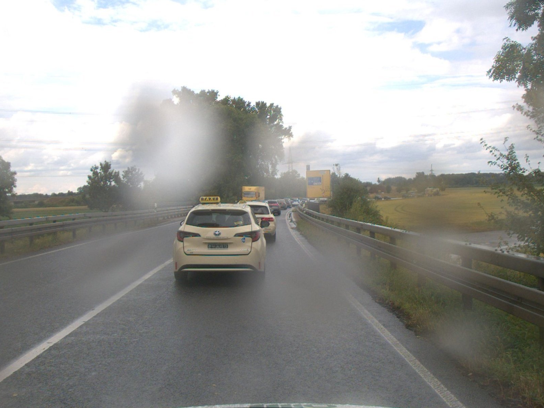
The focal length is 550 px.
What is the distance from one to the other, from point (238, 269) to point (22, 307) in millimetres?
3496

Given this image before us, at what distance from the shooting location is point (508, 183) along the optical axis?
860cm

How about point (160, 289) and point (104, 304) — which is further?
point (160, 289)

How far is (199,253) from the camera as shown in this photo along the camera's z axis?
9670mm

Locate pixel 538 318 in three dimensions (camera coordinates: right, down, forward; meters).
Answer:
(2.38, 0.97, 4.94)

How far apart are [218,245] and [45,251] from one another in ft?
29.1

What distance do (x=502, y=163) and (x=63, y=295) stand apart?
7.18 metres

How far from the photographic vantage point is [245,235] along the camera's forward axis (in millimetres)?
9731

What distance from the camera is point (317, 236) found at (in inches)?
878

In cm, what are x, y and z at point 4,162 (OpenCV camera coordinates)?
(-2446, -361, 4976)

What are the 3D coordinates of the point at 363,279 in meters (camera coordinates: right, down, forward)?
(1.73, 1.36, 10.38)

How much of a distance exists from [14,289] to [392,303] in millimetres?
6454

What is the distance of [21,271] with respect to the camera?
11.9m

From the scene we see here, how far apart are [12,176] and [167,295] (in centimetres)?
4555

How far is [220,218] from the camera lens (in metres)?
10.5

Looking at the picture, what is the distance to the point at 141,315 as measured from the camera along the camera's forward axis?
727 centimetres

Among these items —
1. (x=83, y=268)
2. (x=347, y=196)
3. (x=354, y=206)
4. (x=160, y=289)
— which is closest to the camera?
(x=160, y=289)

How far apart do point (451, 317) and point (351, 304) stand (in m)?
1.82

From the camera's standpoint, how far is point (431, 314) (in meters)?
6.91

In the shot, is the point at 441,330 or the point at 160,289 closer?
the point at 441,330

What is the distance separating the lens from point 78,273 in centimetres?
1147

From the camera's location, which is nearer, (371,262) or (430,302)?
(430,302)

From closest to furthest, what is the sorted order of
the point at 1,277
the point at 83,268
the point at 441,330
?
1. the point at 441,330
2. the point at 1,277
3. the point at 83,268
